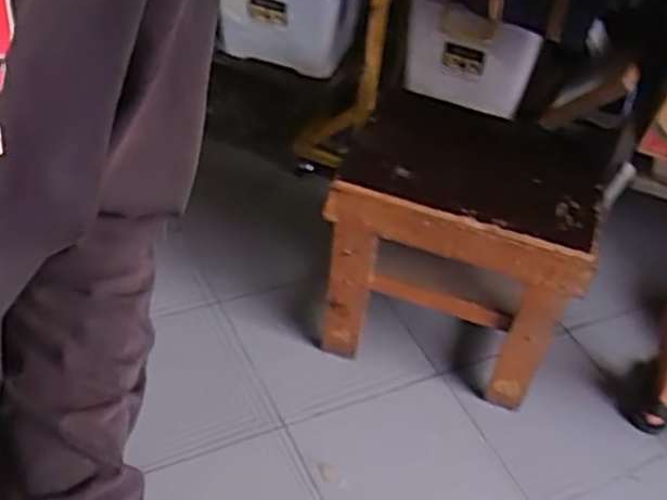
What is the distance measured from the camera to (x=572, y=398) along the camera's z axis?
1.711 metres

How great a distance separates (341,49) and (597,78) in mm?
654

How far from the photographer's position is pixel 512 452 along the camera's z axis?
1.575m

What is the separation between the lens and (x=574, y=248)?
1.315 meters

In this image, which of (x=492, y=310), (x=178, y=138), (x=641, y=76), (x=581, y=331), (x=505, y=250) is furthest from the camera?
(x=581, y=331)

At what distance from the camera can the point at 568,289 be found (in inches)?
53.38

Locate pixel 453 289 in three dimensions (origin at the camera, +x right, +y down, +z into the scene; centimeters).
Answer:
(24.1, 7.8, 148.0)

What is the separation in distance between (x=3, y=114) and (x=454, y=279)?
1.267 meters

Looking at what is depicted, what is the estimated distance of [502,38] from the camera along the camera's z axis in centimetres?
168.4

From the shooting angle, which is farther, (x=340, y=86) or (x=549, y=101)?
(x=340, y=86)

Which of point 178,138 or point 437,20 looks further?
point 437,20

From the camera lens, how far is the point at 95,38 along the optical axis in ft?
0.958

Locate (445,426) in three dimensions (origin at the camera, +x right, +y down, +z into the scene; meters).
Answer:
(0.249, 0.393, 1.626)

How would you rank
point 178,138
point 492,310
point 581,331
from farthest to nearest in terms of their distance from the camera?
1. point 581,331
2. point 492,310
3. point 178,138

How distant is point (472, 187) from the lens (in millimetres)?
1529

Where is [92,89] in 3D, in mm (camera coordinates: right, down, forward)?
(-95, -63, 311)

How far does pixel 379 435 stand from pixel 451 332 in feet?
0.970

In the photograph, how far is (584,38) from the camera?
167.5 cm

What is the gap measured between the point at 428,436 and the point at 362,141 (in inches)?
25.88

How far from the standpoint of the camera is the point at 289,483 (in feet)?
4.748

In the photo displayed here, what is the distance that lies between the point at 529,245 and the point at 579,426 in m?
0.567

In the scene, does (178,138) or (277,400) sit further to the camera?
(277,400)

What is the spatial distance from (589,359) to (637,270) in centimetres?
26.2
